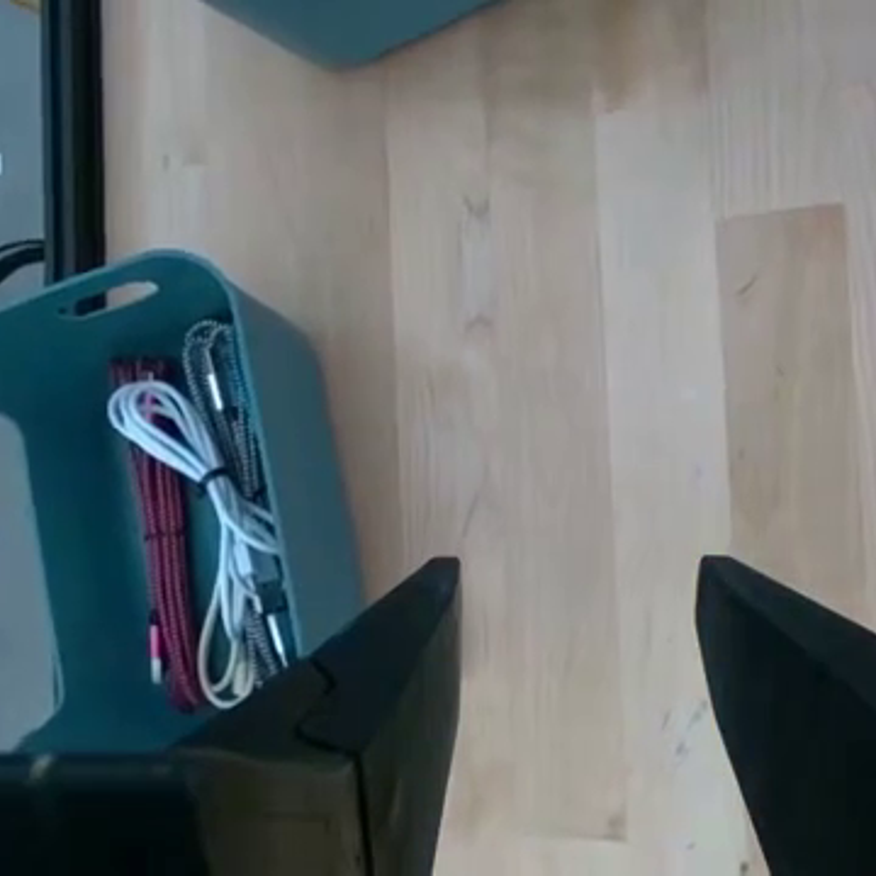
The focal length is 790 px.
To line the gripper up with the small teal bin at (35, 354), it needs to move 21.7 cm to the left.
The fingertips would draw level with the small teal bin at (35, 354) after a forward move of 24.1 cm.
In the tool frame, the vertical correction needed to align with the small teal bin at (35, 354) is 2.4 cm down.
